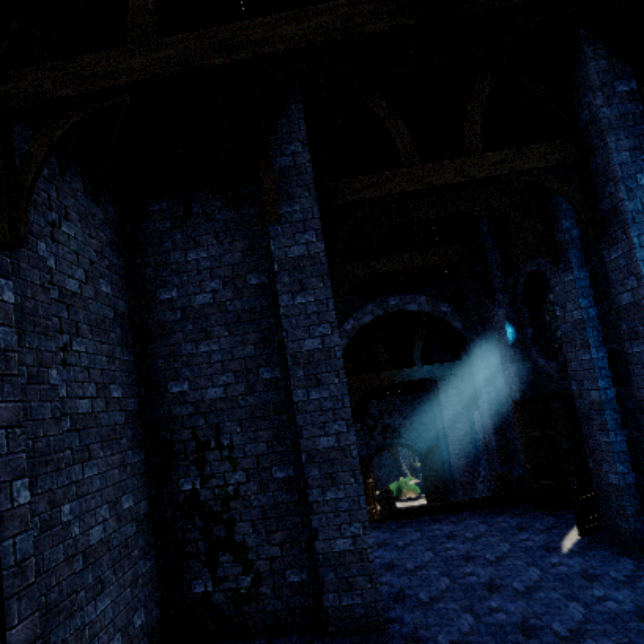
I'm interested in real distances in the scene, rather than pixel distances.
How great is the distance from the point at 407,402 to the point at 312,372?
1871 cm

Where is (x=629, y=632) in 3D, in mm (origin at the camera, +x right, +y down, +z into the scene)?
(3775, 3870, 6459)

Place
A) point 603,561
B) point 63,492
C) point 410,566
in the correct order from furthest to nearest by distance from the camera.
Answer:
point 410,566 → point 603,561 → point 63,492

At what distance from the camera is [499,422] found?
1595 cm

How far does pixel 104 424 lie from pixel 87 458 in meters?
0.68

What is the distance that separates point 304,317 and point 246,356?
1155 millimetres

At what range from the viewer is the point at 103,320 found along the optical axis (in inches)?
274

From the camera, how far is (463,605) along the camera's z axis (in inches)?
303

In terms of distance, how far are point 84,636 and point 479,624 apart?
5185mm

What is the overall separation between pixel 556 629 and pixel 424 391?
19.3 m

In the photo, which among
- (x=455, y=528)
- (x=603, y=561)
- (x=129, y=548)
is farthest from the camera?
(x=455, y=528)

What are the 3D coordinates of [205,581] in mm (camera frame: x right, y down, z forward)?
(-1826, 4027, 7499)

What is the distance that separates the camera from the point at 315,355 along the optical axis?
770cm

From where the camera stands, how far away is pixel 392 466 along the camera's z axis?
4995 centimetres

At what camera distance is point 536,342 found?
12.9 meters

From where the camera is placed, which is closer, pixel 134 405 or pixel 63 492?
pixel 63 492

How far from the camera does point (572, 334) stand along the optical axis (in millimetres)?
10040

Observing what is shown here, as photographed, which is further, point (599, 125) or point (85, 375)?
point (599, 125)

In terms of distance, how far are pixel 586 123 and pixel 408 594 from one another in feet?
26.8

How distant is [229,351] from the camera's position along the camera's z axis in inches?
316

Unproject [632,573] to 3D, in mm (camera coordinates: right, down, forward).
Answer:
(4814, 3974, 8198)

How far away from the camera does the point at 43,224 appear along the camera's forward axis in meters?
5.77

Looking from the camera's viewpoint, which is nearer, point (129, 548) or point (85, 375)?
point (85, 375)
